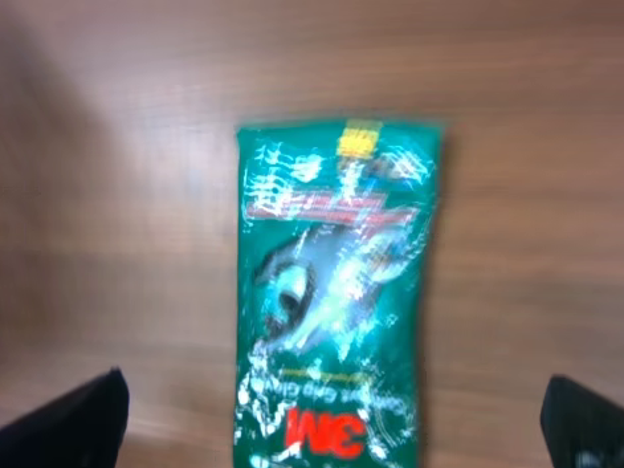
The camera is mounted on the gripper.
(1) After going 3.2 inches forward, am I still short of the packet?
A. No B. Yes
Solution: B
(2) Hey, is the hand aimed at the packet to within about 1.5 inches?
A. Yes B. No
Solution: B
